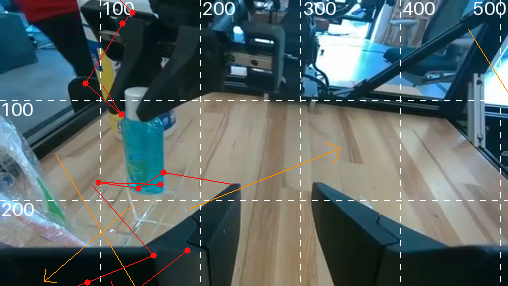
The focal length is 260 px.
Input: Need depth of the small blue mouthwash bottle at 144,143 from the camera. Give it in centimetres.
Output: 20.0
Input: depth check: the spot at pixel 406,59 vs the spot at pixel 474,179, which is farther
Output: spot at pixel 406,59
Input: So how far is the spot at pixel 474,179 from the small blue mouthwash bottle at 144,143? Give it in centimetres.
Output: 48.9
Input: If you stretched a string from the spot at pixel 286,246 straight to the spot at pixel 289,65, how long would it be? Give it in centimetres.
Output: 40.6
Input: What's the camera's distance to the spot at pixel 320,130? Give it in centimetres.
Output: 50.4
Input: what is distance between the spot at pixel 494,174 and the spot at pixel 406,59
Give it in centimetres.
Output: 26.5
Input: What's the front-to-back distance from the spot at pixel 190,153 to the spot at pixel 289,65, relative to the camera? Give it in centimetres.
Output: 14.9
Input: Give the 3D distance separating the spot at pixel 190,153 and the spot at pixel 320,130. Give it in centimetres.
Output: 25.2
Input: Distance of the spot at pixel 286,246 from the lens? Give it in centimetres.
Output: 28.9
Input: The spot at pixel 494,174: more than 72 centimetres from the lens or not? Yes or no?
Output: no
